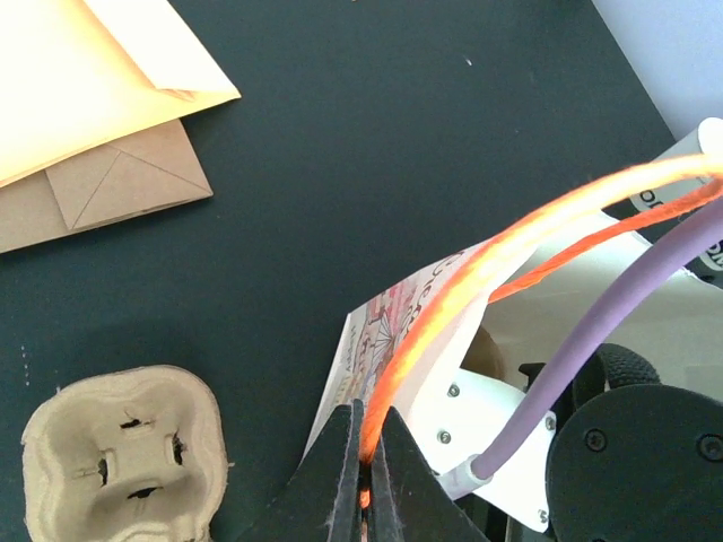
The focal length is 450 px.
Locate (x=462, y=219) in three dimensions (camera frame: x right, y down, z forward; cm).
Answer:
(11.0, -6.0, 48.9)

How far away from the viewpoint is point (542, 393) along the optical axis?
119 millimetres

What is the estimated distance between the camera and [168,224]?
0.387 meters

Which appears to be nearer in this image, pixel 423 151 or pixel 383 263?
pixel 383 263

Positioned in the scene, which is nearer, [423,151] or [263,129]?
[263,129]

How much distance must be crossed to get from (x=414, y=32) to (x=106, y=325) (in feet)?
1.611

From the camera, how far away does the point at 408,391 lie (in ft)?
0.507

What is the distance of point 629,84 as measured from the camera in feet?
2.226

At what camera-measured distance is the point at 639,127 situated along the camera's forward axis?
65.0cm

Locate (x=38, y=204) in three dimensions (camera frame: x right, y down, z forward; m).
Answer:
(-0.255, -0.054, 0.345)

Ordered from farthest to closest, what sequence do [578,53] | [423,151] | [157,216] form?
[578,53], [423,151], [157,216]

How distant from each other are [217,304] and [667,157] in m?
0.556

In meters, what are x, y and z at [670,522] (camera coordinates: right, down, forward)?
(0.071, 0.058, 0.102)

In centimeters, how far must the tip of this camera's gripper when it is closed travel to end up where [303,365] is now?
29.6

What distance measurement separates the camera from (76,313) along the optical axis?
13.45 inches

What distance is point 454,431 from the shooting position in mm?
183

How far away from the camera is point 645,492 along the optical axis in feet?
0.351

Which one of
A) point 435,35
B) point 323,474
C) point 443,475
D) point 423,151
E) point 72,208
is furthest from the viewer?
point 435,35

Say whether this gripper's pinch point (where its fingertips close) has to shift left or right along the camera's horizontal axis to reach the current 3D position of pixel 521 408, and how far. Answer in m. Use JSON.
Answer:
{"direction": "right", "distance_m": 0.045}

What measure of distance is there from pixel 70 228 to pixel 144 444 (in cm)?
17.7

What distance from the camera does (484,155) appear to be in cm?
53.0

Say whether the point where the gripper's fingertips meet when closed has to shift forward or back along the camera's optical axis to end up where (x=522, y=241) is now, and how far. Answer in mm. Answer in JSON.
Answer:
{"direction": "back", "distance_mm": 19}

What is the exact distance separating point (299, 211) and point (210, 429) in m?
0.222

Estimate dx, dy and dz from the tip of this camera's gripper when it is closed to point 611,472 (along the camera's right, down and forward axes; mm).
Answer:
(64, 19, 18)

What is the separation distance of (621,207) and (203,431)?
1.850ft

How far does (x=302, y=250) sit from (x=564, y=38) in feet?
1.801

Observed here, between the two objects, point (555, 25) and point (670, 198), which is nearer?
point (670, 198)
